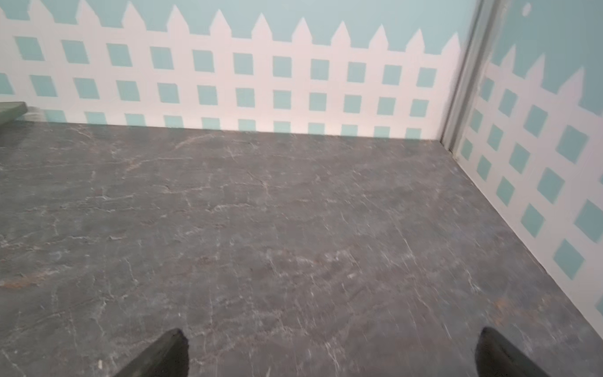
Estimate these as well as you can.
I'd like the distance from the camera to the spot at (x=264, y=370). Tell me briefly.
Roughly 0.203 meters.
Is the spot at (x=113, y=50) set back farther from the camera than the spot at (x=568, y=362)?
Yes
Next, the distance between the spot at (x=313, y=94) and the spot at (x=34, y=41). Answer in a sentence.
The distance is about 0.406 meters.
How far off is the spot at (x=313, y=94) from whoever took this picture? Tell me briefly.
Approximately 0.498 meters.
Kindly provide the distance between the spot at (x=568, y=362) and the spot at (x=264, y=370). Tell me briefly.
0.220 meters
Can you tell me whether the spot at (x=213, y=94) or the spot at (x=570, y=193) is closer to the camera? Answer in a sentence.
The spot at (x=570, y=193) is nearer.
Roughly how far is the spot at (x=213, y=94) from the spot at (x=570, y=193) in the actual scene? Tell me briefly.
Roughly 0.500 meters.
